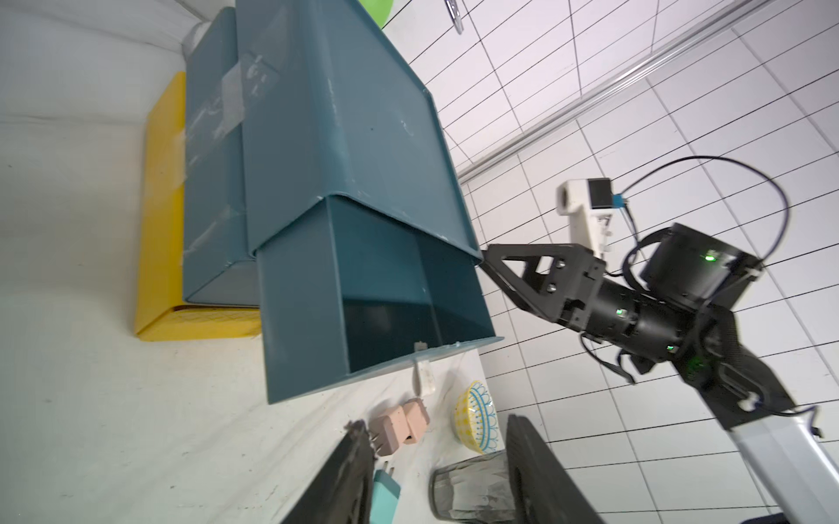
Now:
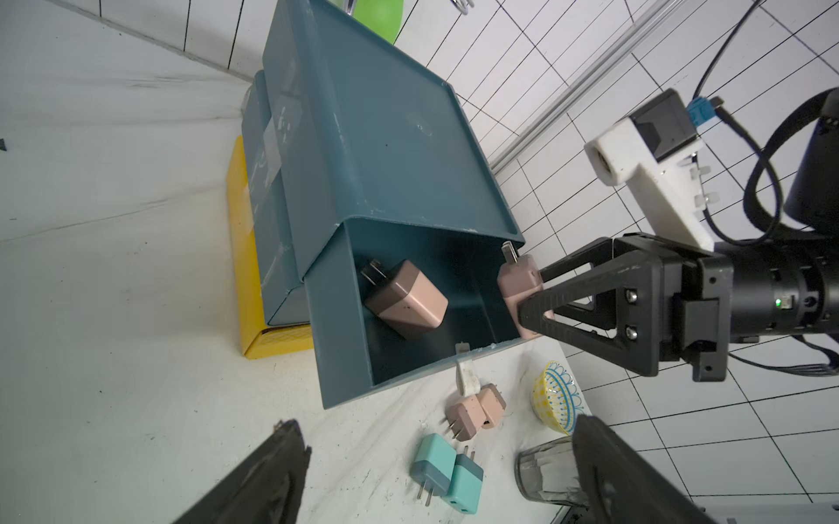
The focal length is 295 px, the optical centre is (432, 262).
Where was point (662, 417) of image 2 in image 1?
[559, 441]
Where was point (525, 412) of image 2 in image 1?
[444, 430]
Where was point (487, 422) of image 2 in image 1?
[409, 437]
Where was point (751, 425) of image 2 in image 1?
[625, 451]
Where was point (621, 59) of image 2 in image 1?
[568, 122]
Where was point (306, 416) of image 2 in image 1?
[209, 418]
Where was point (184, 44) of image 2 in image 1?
out of view
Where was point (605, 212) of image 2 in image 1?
hidden
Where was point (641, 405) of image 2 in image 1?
[543, 429]
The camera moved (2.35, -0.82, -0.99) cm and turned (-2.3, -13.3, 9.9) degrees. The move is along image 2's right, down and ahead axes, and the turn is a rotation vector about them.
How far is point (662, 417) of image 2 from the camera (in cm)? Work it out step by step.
Same point in image 1: (559, 441)
Lens distortion: small, but non-square pixels can throw off triangulation
Estimated depth ≈ 63.0 cm
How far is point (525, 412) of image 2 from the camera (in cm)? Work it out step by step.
Same point in image 1: (444, 430)
Lens distortion: small, but non-square pixels can throw off triangulation
Estimated depth ≈ 52.2 cm
